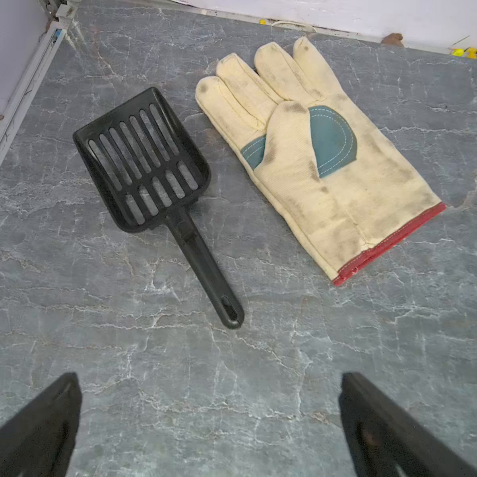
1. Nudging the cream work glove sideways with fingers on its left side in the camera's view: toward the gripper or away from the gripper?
Away from the gripper
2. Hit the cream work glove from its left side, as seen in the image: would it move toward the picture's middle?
No
